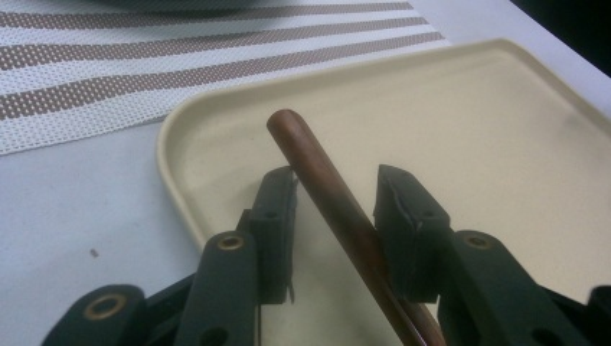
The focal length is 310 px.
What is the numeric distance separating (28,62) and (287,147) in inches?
4.47

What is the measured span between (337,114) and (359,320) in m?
0.103

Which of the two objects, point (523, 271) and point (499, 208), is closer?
point (523, 271)

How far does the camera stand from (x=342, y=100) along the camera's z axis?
0.178 meters

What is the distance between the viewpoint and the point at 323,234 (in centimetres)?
12.6

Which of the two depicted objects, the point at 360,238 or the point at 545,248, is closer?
the point at 360,238

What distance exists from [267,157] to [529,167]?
0.624 feet

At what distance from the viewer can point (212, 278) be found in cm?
5.8

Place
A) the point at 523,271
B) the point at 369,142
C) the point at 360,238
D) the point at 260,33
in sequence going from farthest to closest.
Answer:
the point at 260,33
the point at 369,142
the point at 360,238
the point at 523,271

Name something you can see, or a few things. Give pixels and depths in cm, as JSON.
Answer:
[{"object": "brown handle", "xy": [324, 188], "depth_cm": 8.9}]

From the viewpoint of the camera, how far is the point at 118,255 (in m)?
0.097

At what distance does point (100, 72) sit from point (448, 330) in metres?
0.154

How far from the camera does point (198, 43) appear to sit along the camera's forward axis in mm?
164

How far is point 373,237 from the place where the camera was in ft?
0.293

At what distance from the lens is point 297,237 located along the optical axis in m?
0.121

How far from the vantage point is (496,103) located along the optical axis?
25.3cm

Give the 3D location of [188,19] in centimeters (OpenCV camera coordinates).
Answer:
(-6.5, -8.5, 17.2)

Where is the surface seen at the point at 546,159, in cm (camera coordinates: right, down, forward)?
(18.1, -1.0, 23.3)
